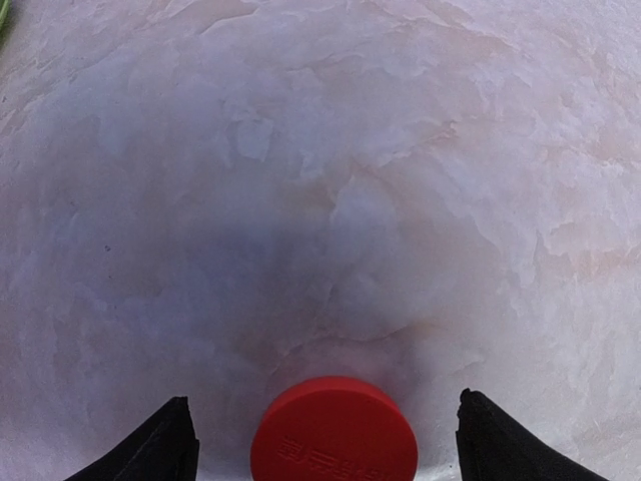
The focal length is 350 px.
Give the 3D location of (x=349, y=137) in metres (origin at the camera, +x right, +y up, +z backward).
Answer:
(0.010, 0.038, -0.127)

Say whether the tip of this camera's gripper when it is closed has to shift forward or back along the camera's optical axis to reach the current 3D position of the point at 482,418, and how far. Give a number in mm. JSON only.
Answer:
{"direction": "back", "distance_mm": 18}

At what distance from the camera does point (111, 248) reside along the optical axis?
0.12 metres

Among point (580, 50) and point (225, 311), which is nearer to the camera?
point (225, 311)

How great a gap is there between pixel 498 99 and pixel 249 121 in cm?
10.5

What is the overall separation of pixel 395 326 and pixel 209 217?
0.245 feet

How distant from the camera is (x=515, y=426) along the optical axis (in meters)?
0.07

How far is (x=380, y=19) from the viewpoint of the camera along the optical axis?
0.14 meters

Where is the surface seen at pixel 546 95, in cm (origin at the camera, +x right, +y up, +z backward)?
(10.5, 6.8, -13.2)

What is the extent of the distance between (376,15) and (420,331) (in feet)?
0.45

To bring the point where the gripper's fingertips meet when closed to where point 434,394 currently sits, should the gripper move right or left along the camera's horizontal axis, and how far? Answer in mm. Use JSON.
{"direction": "right", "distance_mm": 38}

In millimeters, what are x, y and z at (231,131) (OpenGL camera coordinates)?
(-34, 42, -128)

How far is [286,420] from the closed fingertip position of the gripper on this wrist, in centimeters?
1.1

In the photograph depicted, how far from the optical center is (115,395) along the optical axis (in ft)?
0.36

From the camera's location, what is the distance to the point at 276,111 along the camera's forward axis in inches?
5.10

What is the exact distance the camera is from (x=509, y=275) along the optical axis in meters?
0.12

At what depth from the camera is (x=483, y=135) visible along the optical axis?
0.420ft

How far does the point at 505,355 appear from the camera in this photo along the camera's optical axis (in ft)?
0.37

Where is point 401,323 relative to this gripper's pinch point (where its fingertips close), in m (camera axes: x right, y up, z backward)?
(0.026, 0.023, -0.022)

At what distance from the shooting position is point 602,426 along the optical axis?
10.6cm

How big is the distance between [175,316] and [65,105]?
0.12m

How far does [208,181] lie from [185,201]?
0.01 metres

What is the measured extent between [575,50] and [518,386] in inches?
6.82

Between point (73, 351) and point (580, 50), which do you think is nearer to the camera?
point (73, 351)
